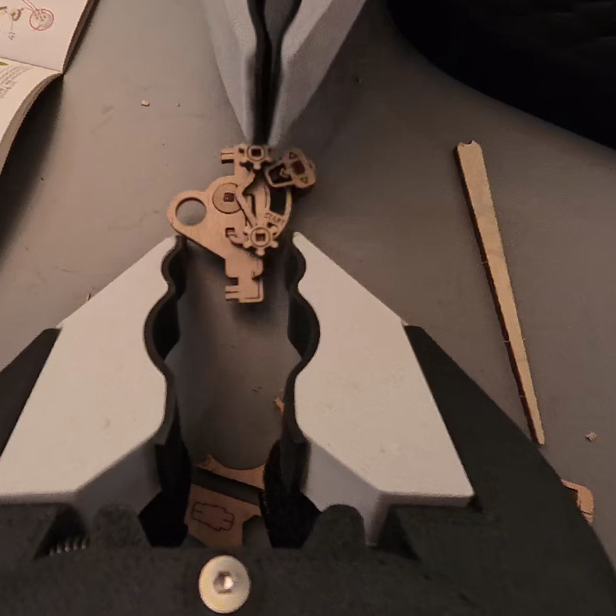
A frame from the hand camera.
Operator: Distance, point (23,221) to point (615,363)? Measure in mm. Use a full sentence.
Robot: Measured point to point, point (23,221) and point (615,363) are 209 mm apart.
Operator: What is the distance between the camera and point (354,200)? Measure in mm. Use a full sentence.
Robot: Along the camera's viewing axis, point (354,200) is 163 mm out.
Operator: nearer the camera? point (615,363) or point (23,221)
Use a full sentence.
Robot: Of point (23,221) and point (615,363), the one nearer the lens is point (23,221).
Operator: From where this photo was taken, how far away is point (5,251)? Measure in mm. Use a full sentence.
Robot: Looking through the camera, point (5,251) is about 141 mm away.
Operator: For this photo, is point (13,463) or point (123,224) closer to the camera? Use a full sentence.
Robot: Comparing point (13,463) and point (123,224), the smaller distance from the camera belongs to point (13,463).
